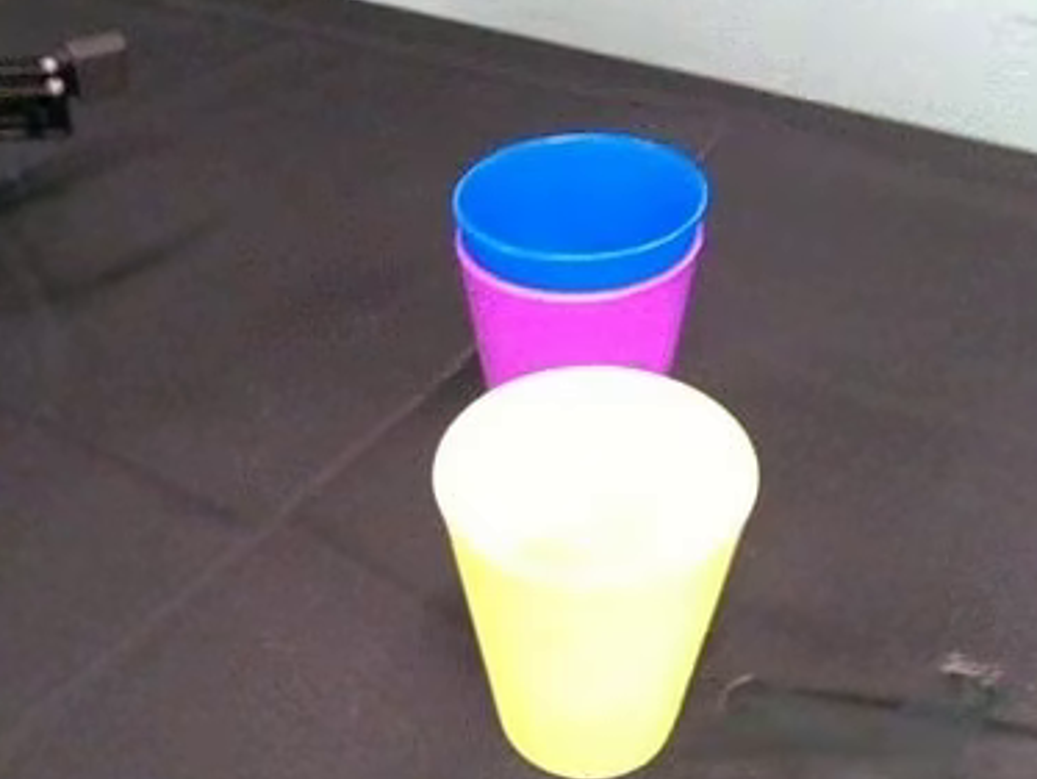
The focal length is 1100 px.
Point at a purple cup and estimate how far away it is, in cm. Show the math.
Location: (533, 331)
Endpoints: (472, 310), (685, 303)
Apparent span = √((685 - 472)² + (310 - 303)²) = 213 px
True span ≈ 5.5 cm
Depth = focal length × true span / apparent span = 1100 × 5.5 / 213 = 28.4 cm
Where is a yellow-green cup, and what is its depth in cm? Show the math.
Location: (594, 486)
Endpoints: (504, 732), (634, 369)
Apparent span = √((634 - 504)² + (732 - 369)²) = 386 px
True span ≈ 9.1 cm
Depth = focal length × true span / apparent span = 1100 × 9.1 / 386 = 25.9 cm
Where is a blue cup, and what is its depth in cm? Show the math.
Location: (569, 214)
Endpoints: (456, 213), (702, 213)
Apparent span = 702 - 456 = 246 px
True span ≈ 6.3 cm
Depth = focal length × true span / apparent span = 1100 × 6.3 / 246 = 28.2 cm
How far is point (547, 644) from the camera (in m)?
0.220
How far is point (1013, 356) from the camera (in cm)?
36.0
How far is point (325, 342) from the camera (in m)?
0.399
